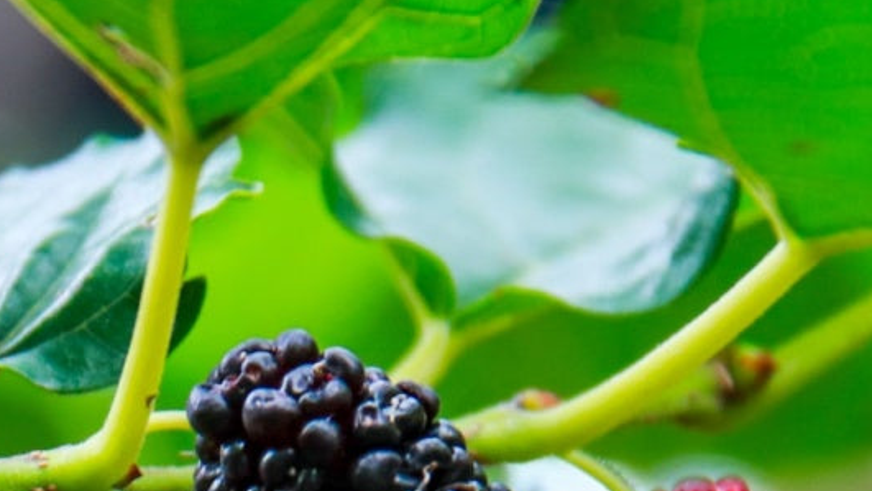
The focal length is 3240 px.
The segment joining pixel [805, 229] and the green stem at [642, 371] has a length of 16mm.
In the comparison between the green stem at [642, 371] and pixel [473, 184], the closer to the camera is the green stem at [642, 371].
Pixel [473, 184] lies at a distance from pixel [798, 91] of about 38mm.
